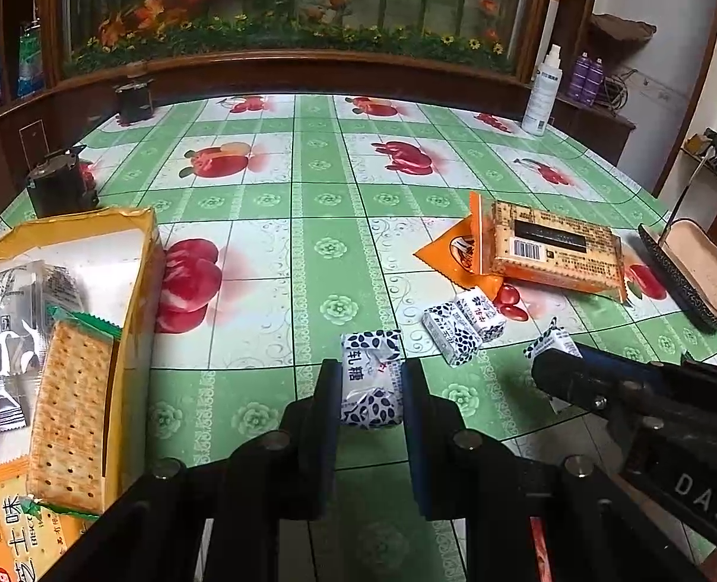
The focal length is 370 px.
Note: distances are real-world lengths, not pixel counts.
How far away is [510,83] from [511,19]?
28.4 cm

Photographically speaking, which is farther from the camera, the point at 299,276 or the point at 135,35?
the point at 135,35

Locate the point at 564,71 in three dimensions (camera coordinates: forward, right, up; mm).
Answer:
(1139, 857, 910)

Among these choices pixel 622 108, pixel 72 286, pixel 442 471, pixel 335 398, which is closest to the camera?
pixel 442 471

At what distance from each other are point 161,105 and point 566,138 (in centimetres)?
70.5

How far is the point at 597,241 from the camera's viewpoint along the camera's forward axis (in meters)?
0.229

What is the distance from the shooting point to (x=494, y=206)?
0.805ft

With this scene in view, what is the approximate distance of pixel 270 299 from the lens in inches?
8.60

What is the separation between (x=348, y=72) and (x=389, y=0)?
326mm

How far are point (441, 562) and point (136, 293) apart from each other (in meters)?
0.183

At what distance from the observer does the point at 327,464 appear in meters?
0.080

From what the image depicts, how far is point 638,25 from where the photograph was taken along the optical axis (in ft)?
3.049

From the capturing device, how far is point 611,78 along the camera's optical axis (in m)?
1.169

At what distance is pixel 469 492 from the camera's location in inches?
2.69

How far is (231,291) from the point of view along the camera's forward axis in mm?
220

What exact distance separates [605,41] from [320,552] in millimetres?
1865

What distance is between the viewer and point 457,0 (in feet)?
3.270

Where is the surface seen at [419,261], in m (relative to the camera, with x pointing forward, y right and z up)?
(0.257, 0.044, 0.021)

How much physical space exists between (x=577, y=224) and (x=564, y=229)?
1.6 centimetres

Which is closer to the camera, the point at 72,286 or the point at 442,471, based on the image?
the point at 442,471

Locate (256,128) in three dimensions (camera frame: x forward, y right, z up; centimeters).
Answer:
(42.1, -13.3, 20.6)

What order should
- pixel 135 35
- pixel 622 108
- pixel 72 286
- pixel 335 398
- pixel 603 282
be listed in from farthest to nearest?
pixel 622 108 → pixel 135 35 → pixel 603 282 → pixel 72 286 → pixel 335 398
